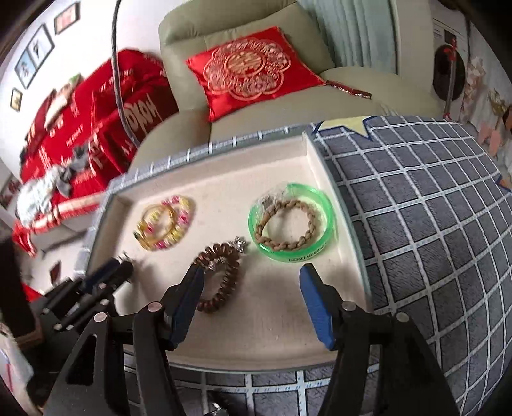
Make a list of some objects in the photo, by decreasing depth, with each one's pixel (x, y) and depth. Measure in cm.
red embroidered pillow: [233, 75], 53.7 cm
pink and yellow bracelet: [179, 208], 22.6 cm
gold bracelet: [145, 232], 20.5 cm
green plastic ring: [324, 209], 16.5 cm
brown braided hair tie: [227, 254], 15.0 cm
white rectangular tray: [266, 324], 13.4 cm

